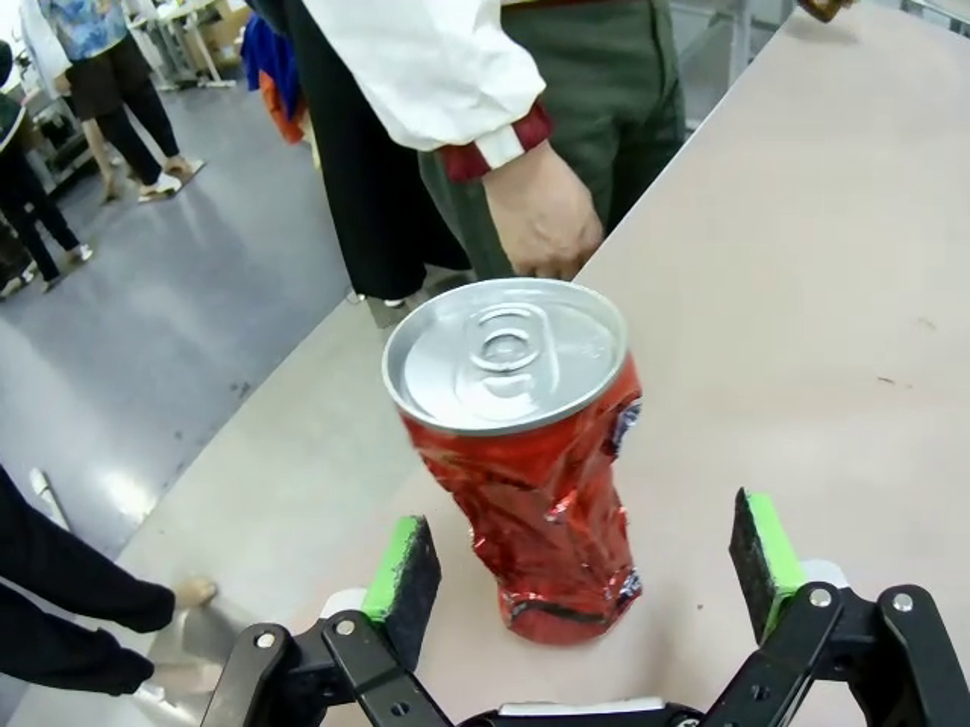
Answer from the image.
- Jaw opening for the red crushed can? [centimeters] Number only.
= 4.5
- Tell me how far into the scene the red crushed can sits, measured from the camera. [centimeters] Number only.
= 10.6
